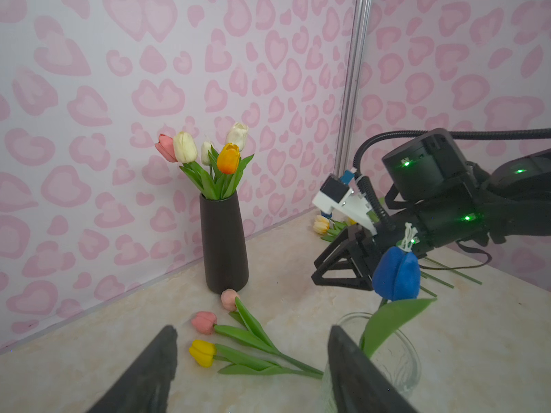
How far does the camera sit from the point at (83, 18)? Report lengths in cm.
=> 32.9 cm
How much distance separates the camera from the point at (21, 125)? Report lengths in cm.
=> 31.6 cm
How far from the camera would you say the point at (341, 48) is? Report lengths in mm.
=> 710 mm
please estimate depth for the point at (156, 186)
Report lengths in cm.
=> 48.2 cm
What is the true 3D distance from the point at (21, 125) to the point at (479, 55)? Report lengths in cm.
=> 90.7 cm
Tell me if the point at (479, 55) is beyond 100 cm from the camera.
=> no
